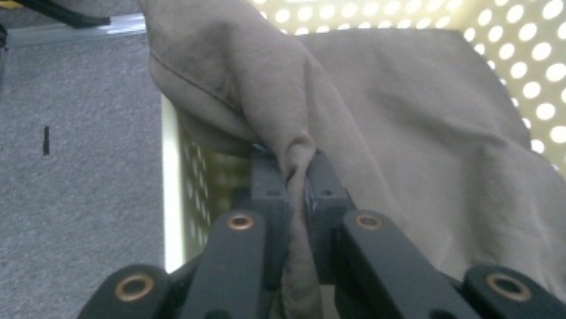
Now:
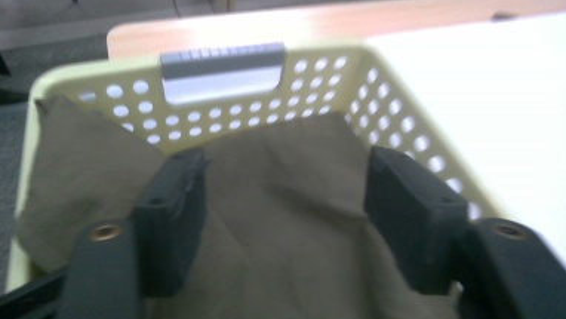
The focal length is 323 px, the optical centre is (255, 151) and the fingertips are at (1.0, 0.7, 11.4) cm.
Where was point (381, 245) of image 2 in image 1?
[504, 164]
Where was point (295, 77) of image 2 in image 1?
out of view
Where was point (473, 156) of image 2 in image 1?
out of view
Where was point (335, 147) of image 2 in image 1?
[455, 62]
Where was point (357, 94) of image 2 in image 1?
[491, 2]
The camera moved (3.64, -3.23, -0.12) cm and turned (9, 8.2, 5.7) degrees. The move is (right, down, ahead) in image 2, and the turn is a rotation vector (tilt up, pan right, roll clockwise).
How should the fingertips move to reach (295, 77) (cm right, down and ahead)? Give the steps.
Same point in image 1: out of view, so can't triangulate
Depth by eye ~ 22.5 cm
Right of the camera = (x - centre x) * depth / focal length = (295 - 255) * 22.5 / 323 = 2.8 cm
Down from the camera = (y - centre y) * depth / focal length = (77 - 151) * 22.5 / 323 = -5.2 cm
From the fingertips = (right, down, depth) - fingertips = (2.8, -5.2, 22.5) - (1.0, 0.7, 11.4) = (1.8, -5.9, 11.1) cm
Is that point where the fingertips would close? no
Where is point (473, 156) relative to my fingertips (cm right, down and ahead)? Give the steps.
Same point in image 1: out of view, so can't triangulate
Depth by eye ~ 28.1 cm
Right of the camera ~ 19.2 cm
Down from the camera ~ 0.4 cm
From the fingertips = (right, down, depth) - fingertips = (19.2, 0.4, 28.1) - (1.0, 0.7, 11.4) = (18.2, -0.3, 16.7) cm
Is that point where the fingertips would close? no
